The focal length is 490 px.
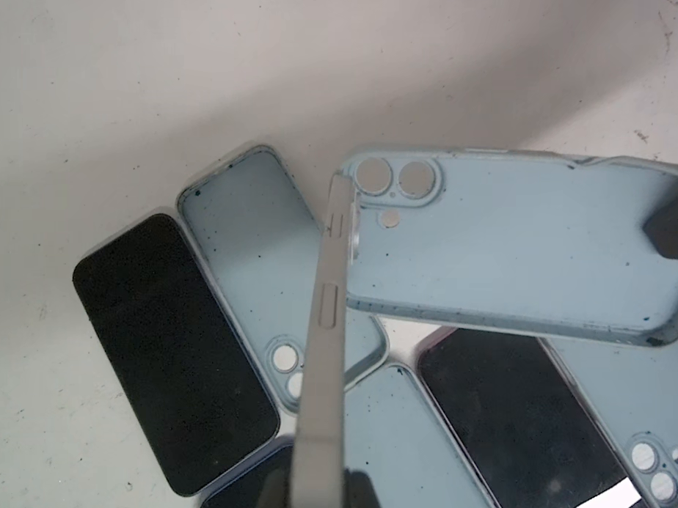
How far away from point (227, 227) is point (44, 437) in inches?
6.23

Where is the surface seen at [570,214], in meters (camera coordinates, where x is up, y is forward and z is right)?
(0.015, 0.198, 0.091)

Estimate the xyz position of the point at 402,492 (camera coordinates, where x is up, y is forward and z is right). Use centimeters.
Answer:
(-12.6, 29.5, 3.6)

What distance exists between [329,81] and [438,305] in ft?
0.58

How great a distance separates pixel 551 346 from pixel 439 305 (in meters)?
0.13

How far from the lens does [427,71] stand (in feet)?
1.08

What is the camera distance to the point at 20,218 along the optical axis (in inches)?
12.20

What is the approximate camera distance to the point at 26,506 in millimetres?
289

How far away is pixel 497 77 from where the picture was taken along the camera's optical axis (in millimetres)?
332

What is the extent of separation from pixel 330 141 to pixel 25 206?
0.662 ft

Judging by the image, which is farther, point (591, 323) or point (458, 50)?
point (458, 50)

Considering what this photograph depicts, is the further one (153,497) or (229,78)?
(229,78)

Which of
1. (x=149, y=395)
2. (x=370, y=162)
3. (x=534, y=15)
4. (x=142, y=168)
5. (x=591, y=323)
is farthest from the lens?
(x=534, y=15)

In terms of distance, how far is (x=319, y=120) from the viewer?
12.75 inches

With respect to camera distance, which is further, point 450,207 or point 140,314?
point 140,314

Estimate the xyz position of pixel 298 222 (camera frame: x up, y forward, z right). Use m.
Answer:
(0.020, 0.312, -0.026)

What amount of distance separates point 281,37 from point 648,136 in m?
0.25

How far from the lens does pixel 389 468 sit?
29.6 centimetres

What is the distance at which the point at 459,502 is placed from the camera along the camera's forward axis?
295mm

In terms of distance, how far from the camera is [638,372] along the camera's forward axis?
12.14 inches

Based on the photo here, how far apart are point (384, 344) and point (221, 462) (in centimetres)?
11.3

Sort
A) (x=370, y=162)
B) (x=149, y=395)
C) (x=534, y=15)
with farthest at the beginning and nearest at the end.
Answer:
1. (x=534, y=15)
2. (x=149, y=395)
3. (x=370, y=162)

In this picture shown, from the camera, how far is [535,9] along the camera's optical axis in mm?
339
